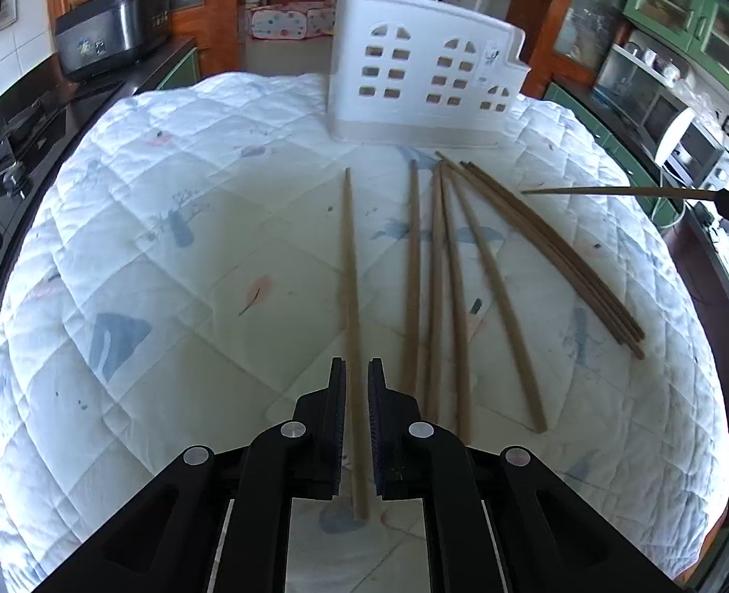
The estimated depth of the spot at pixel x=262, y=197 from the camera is 217 millimetres.
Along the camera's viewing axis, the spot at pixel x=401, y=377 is 164 millimetres out.
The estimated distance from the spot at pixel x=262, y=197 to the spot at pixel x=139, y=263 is 102 millimetres.
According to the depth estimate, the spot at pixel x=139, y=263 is 173 millimetres from the camera.
